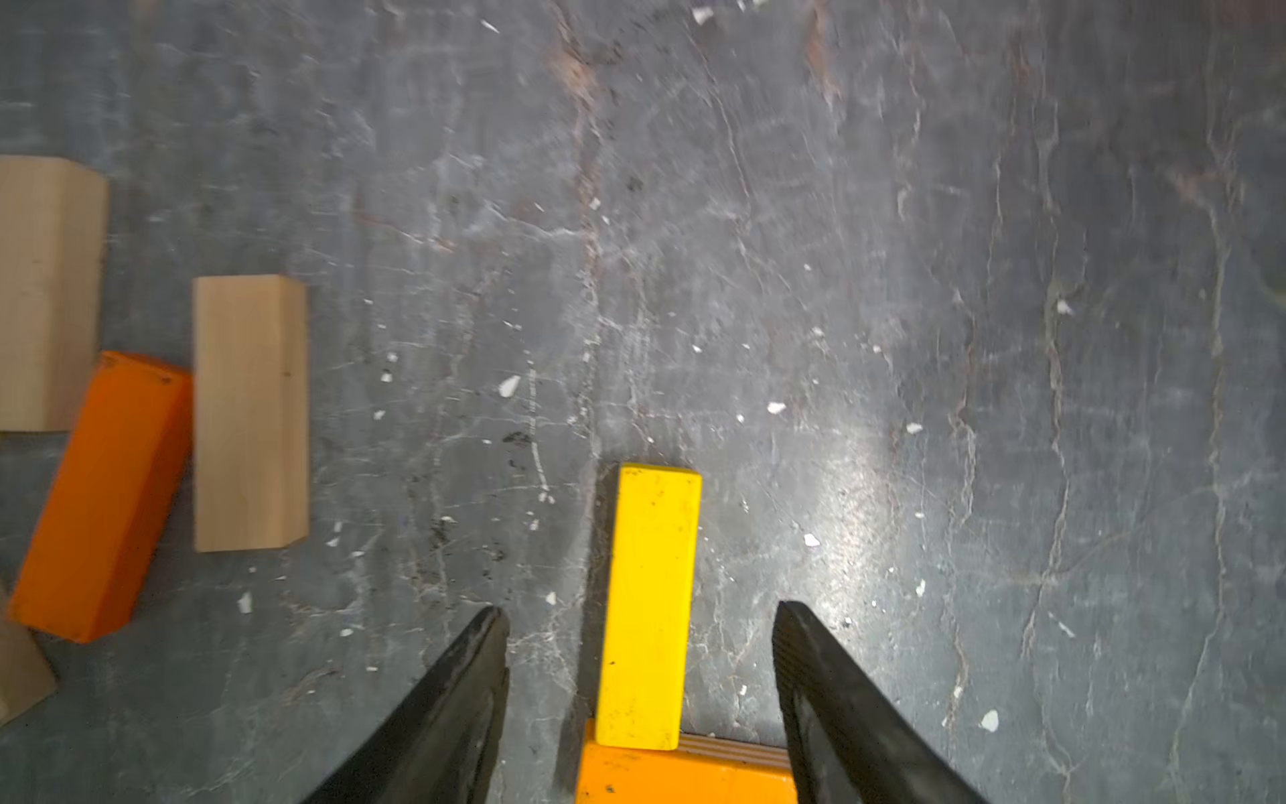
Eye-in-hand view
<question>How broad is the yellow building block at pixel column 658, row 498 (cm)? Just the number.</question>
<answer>2.9</answer>
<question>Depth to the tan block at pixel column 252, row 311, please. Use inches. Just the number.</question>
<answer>6.1</answer>
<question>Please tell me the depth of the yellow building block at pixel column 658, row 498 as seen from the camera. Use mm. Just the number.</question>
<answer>158</answer>
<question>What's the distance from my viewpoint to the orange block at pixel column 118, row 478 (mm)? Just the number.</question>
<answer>153</answer>
